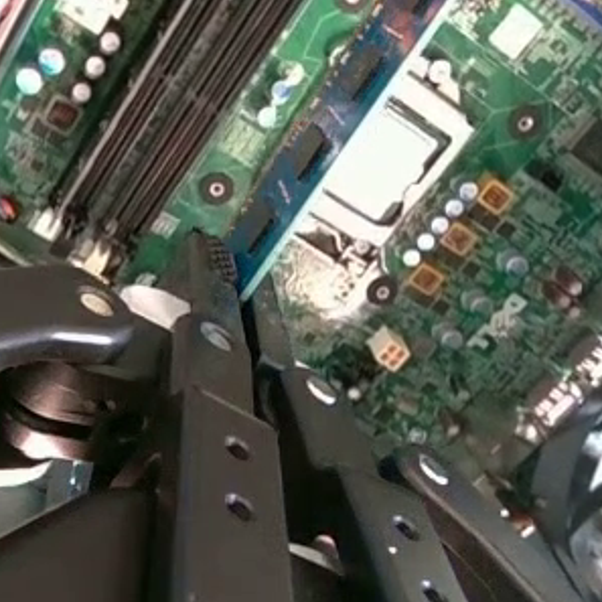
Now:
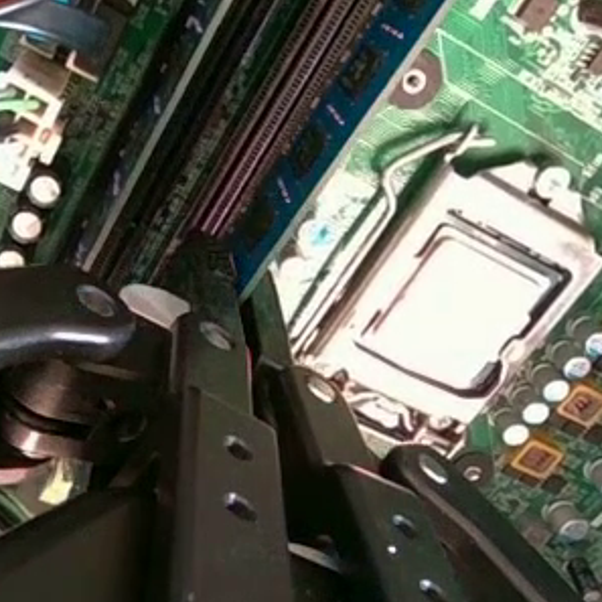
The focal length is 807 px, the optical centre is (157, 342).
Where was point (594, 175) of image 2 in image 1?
[468, 71]
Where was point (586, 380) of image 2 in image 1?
[461, 219]
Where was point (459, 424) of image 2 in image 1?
[374, 248]
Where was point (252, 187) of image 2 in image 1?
[240, 62]
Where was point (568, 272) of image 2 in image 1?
[449, 138]
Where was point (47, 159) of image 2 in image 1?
[117, 16]
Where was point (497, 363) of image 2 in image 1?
[400, 203]
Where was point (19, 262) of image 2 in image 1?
[86, 93]
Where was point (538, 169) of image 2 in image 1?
[430, 61]
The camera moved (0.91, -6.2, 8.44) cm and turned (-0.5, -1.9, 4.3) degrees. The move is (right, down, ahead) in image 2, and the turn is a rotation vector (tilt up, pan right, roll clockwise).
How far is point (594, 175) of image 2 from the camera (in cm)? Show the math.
Same point in image 1: (468, 71)
Lens distortion: small
Corrected for the turn = (468, 71) rotated by (0.5, 1.9, -4.3) degrees = (478, 36)
Disparity in y = 36 - 175 = -139 px
Pixels from centre = 36 - 342 = -306 px
Depth = (focal length * move down - pixels from centre * move ahead) / disparity = (807 * (-6.2) - (-306) * 8.44) / (-139) = (-5003.4 - (-2582.64)) / (-139) = -2420.76 / (-139) = 17.4 cm
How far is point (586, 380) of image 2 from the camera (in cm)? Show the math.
Same point in image 1: (461, 219)
Lens distortion: small
Corrected for the turn = (461, 219) rotated by (0.5, 1.9, -4.3) degrees = (482, 186)
Disparity in y = 186 - 380 = -194 px
Pixels from centre = 186 - 342 = -156 px
Depth = (focal length * move down - pixels from centre * move ahead) / disparity = (807 * (-6.2) - (-156) * 8.44) / (-194) = (-5003.4 - (-1316.64)) / (-194) = -3686.76 / (-194) = 19.0 cm
